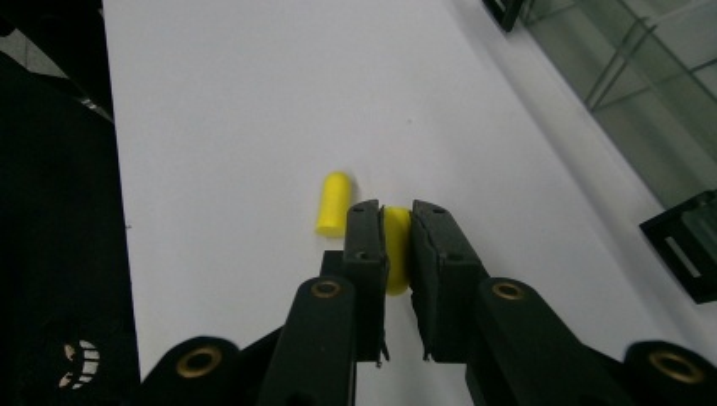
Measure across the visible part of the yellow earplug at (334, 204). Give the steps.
Real size ≈ 2.4 cm
Edges: (329, 235), (340, 173)
Size in pixels = √((340 - 329)² + (235 - 173)²) = 63 px
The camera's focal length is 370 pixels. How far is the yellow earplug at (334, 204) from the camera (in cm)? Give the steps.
Distance from the camera = focal length · real size / size in pixels = 370 · 2.4 / 63 = 14.1 cm
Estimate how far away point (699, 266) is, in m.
0.101
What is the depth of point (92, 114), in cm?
25.6
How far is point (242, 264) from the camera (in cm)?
14.4
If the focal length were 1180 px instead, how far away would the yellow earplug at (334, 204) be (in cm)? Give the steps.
Distance from the camera = focal length · real size / size in pixels = 1180 · 2.4 / 63 = 45.0 cm
